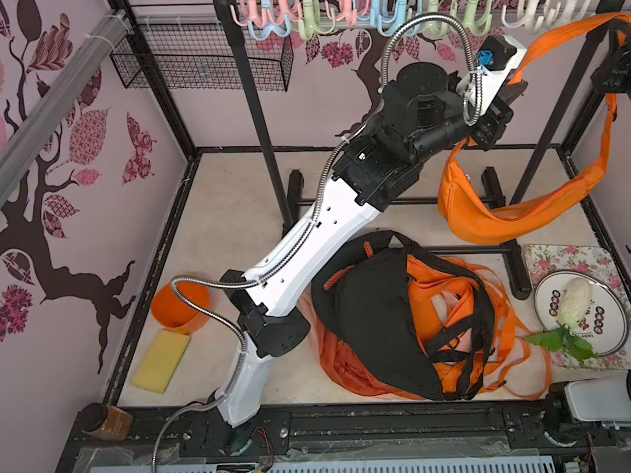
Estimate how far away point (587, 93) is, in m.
1.129
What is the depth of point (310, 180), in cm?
116.1
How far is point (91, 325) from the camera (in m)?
0.836
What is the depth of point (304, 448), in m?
0.730
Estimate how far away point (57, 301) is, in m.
0.736
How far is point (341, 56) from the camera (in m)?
1.044
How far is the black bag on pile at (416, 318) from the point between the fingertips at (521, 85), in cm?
53.7
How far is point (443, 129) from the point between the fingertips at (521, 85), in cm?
16.0
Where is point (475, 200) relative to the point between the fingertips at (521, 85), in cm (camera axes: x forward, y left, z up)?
9.1, 4.0, -16.6
